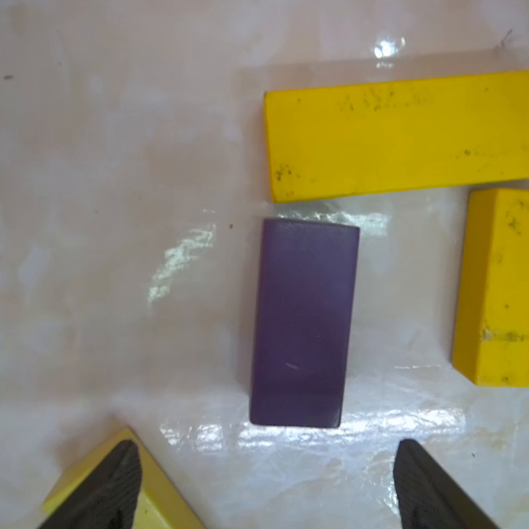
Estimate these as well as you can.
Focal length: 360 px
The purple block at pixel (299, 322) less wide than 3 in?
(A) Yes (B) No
A
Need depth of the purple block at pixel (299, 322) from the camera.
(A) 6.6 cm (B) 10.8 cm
B
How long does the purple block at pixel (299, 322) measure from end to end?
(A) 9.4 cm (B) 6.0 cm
B
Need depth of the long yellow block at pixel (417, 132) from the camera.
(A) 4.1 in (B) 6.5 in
A
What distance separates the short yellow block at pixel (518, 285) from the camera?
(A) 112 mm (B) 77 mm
A
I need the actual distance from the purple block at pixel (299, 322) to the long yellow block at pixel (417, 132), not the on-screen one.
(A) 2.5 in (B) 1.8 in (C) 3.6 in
A
